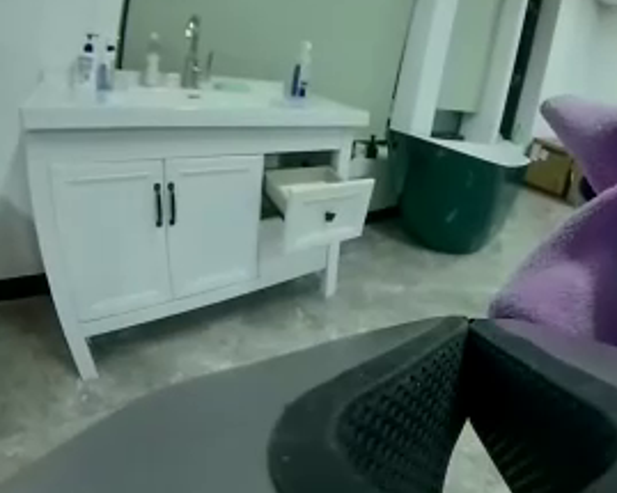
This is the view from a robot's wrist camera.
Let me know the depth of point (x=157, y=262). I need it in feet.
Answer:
3.6
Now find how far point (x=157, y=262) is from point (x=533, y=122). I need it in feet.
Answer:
11.2
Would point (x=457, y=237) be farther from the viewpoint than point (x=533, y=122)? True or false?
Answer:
False.
